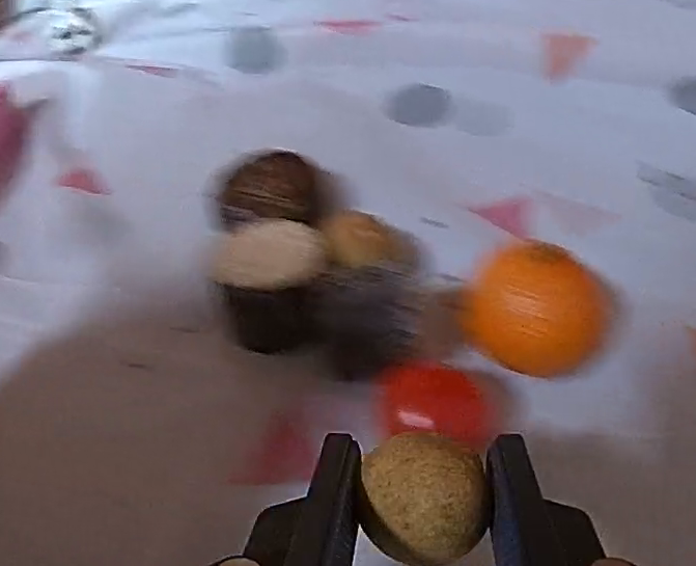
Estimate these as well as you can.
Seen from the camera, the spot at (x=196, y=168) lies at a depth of 267 millimetres.
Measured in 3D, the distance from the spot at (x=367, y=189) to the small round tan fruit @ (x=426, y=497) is 163 millimetres.
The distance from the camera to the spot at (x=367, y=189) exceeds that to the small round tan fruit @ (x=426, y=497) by 146 millimetres.
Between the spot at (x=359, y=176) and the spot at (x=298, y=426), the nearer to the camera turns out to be the spot at (x=298, y=426).
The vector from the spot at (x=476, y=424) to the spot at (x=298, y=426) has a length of 51 millimetres.
